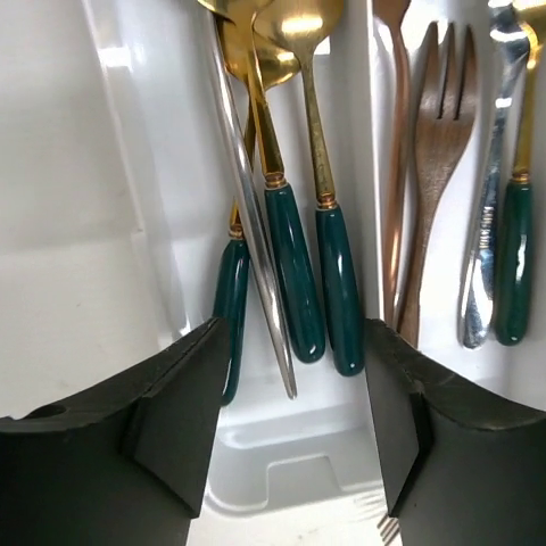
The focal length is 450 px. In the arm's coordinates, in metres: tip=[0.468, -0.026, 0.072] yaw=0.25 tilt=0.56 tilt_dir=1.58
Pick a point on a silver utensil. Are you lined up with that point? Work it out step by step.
Silver utensil: pixel (510, 40)
Where the gripper would land: (283, 291)
Offset right in the picture ≈ 0.086 m
Offset up in the picture ≈ 0.093 m
Picture right, in the arm's axes = (cos(yaw), sin(yaw)) = (cos(0.25), sin(0.25)) = (0.969, 0.247)
Picture up, in the arm's axes = (-sin(yaw), cos(yaw)) = (-0.247, 0.969)
Move = offset right * picture right + offset up * picture up = 0.086 * (0.969, 0.247) + 0.093 * (-0.247, 0.969) = (0.060, 0.111) m
New position = tip + move = (0.468, -0.026) + (0.060, 0.111) = (0.528, 0.085) m
Distance to move = sqrt(0.060^2 + 0.111^2) = 0.126 m
Lined up (within 0.02 m)? 0.126 >= 0.02, so no
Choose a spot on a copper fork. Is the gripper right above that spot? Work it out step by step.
Copper fork: pixel (447, 108)
Where the gripper would land: (283, 291)
Offset right in the picture ≈ 0.065 m
Offset up in the picture ≈ 0.070 m
Picture right, in the arm's axes = (cos(yaw), sin(yaw)) = (cos(0.25), sin(0.25)) = (0.969, 0.247)
Picture up, in the arm's axes = (-sin(yaw), cos(yaw)) = (-0.247, 0.969)
Move = offset right * picture right + offset up * picture up = 0.065 * (0.969, 0.247) + 0.070 * (-0.247, 0.969) = (0.046, 0.084) m
New position = tip + move = (0.468, -0.026) + (0.046, 0.084) = (0.514, 0.058) m
Distance to move = sqrt(0.046^2 + 0.084^2) = 0.096 m
Lined up (within 0.02 m)? 0.096 >= 0.02, so no
